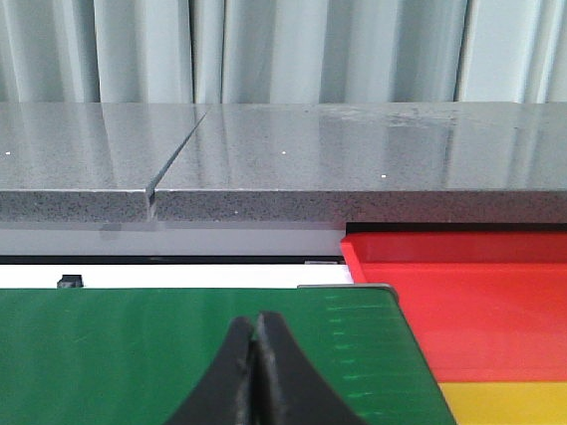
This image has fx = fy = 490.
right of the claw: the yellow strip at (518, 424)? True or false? True
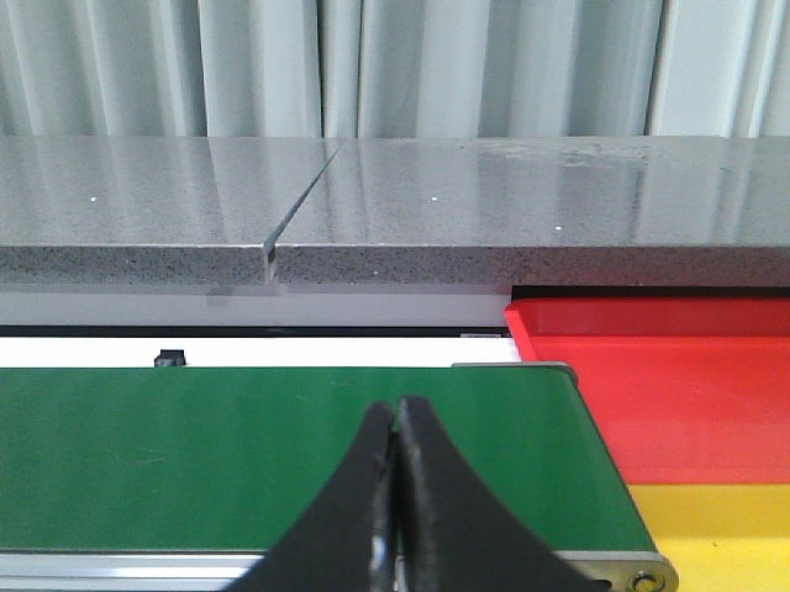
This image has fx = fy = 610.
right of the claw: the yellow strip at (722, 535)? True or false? True
